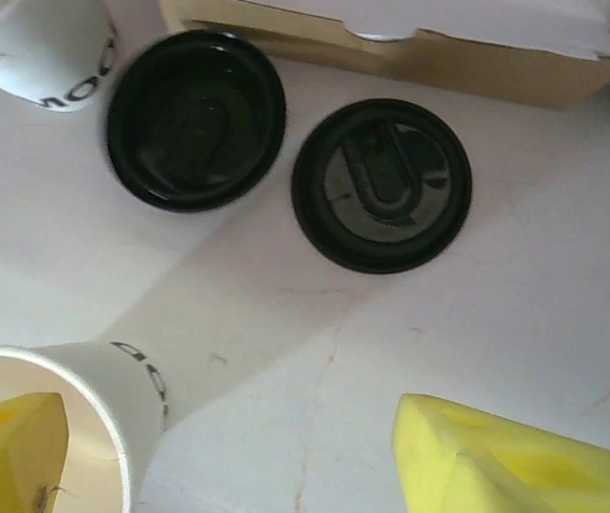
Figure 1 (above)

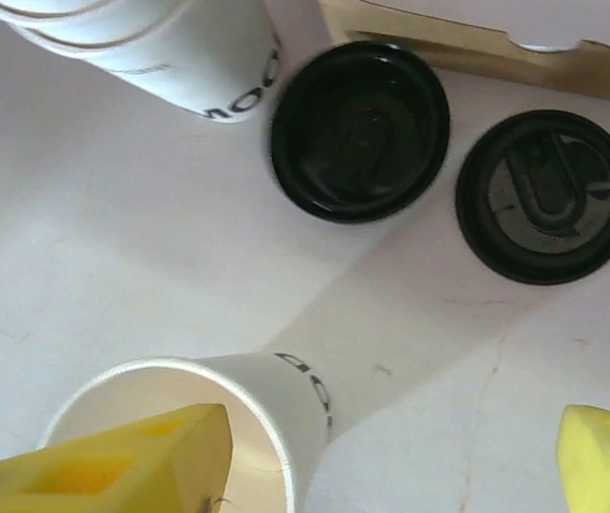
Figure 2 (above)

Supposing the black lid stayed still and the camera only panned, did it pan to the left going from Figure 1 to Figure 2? yes
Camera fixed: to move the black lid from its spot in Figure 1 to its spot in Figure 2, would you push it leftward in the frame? no
